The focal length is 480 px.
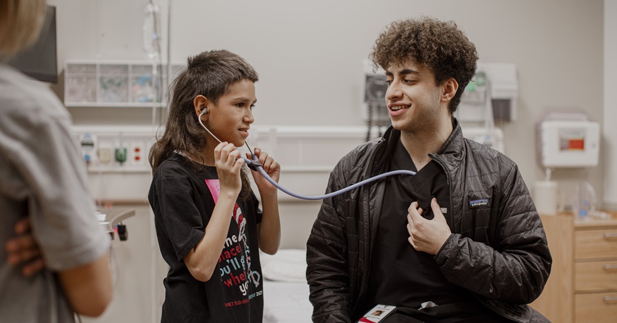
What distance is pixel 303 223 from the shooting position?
2.82 metres

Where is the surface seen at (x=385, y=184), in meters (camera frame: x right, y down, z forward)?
(0.25, 0.07, 1.54)

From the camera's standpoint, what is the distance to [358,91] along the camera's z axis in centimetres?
286

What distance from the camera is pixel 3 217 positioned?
609mm

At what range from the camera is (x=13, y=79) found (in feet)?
1.95

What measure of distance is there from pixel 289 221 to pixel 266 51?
3.26ft

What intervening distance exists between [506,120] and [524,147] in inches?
9.1

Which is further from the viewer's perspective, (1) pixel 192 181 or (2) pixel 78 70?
(2) pixel 78 70

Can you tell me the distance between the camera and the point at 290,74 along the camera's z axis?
2.81 meters

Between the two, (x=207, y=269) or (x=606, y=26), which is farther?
(x=606, y=26)

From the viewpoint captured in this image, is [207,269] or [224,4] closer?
[207,269]

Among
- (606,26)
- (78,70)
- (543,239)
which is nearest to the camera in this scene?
(543,239)

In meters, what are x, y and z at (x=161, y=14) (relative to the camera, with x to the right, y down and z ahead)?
(-0.82, -0.82, 2.70)

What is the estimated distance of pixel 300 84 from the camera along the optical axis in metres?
2.82

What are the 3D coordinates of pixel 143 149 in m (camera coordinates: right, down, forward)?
(-0.90, -0.06, 2.64)

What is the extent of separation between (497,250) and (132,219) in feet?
6.46

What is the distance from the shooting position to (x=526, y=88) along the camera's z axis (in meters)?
3.00

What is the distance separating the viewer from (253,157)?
1.41 m

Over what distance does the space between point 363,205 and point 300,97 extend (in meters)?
1.42

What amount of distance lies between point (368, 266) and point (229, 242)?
45cm

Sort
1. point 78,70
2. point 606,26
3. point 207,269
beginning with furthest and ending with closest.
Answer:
1. point 606,26
2. point 78,70
3. point 207,269

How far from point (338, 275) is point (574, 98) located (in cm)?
233

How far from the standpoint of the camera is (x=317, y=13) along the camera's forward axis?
111 inches
